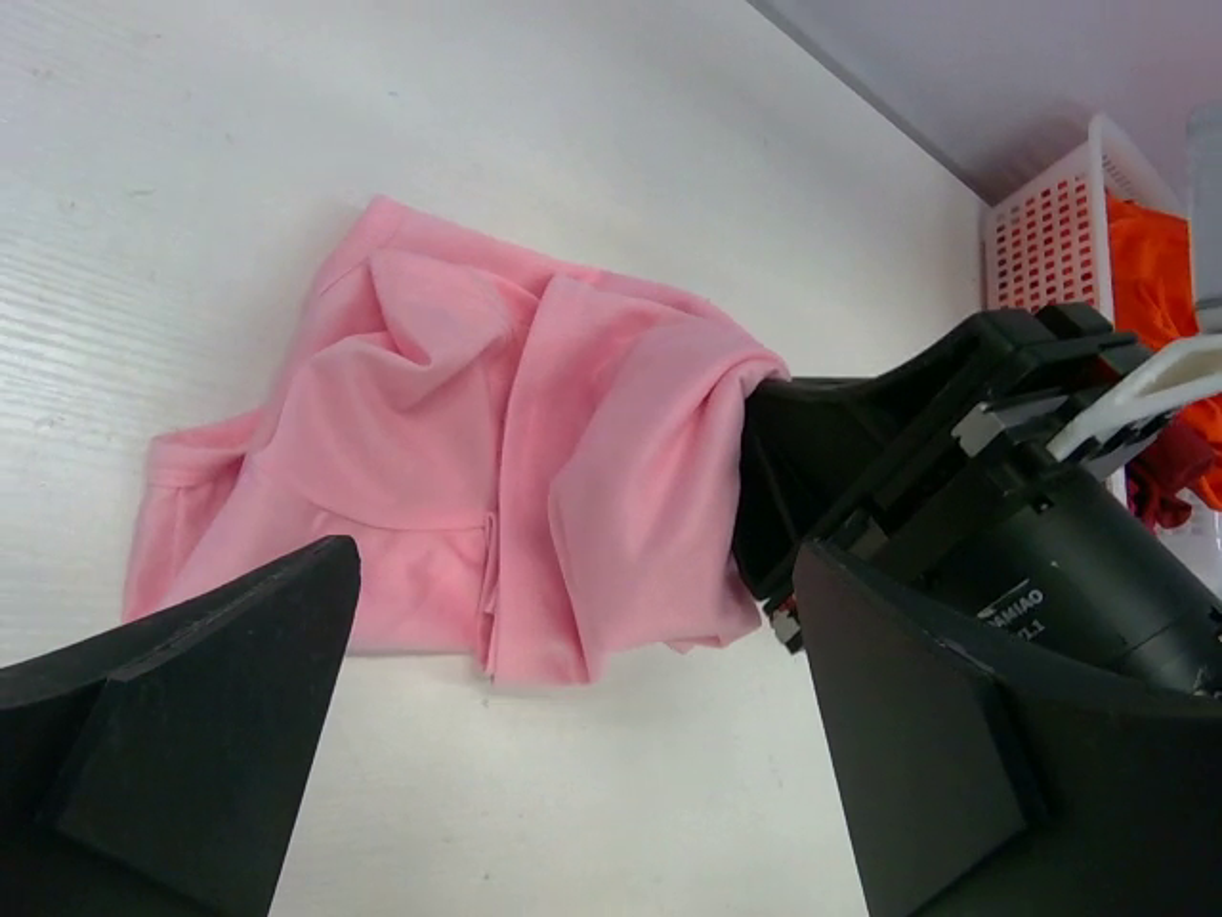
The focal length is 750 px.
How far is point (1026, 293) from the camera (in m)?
0.58
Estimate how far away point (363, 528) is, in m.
0.28
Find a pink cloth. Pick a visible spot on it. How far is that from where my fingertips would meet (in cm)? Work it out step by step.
Where the fingertips would meet: at (576, 555), depth ~ 14.9 cm
Pink cloth: at (510, 419), depth ~ 30.7 cm
Forward = object depth - fingertip depth = 30.7 - 14.9 = 15.8 cm
Right of the fingertips ~ -3.3 cm
Down from the fingertips ~ -3.8 cm
Distance = sqrt(forward**2 + right**2 + down**2) = sqrt(15.8**2 + (-3.3)**2 + (-3.8)**2) = 16.6 cm
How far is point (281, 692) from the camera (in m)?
0.12
